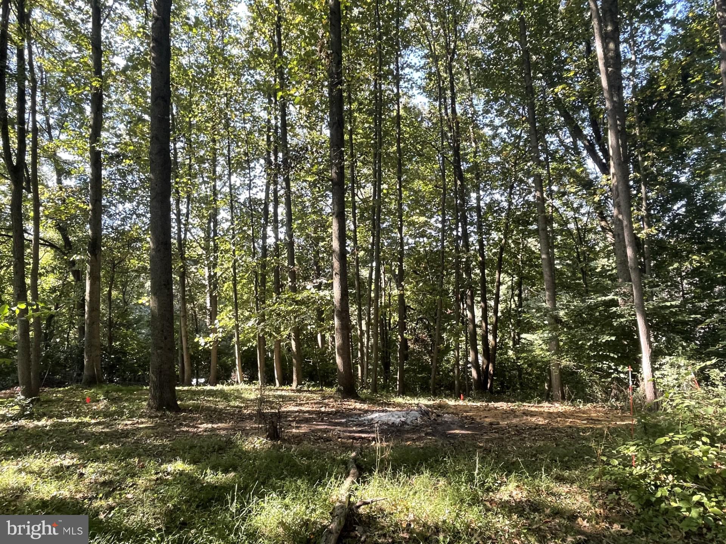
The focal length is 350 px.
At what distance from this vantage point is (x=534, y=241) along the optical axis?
1614 cm

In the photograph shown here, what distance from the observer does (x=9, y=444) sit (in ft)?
15.7

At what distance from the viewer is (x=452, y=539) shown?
2.98 metres

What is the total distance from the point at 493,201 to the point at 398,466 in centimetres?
1267

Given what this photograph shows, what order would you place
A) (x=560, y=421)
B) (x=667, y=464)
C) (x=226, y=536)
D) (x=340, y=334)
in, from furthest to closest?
(x=340, y=334)
(x=560, y=421)
(x=667, y=464)
(x=226, y=536)

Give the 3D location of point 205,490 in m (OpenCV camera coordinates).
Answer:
(-1.60, 2.22, 3.57)

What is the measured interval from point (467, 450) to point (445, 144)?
11777 mm

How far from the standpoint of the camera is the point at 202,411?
705cm

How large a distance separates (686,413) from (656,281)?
6.01m

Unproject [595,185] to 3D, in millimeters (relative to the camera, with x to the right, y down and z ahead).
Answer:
(7030, -2626, 10633)

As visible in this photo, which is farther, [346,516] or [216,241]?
[216,241]

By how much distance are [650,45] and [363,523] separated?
50.1ft

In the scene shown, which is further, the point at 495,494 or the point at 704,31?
the point at 704,31

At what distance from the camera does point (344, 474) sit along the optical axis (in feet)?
13.0

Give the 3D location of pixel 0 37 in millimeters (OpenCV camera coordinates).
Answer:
(-7332, -4759, 7117)

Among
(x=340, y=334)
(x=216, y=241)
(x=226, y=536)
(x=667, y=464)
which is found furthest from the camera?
(x=216, y=241)

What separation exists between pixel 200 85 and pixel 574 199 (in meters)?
13.9

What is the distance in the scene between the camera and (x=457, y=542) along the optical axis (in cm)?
294

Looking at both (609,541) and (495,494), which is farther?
(495,494)

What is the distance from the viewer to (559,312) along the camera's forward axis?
8.84 m

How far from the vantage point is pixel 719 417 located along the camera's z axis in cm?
376

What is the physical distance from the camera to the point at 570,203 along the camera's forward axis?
528 inches

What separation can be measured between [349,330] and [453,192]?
24.3ft
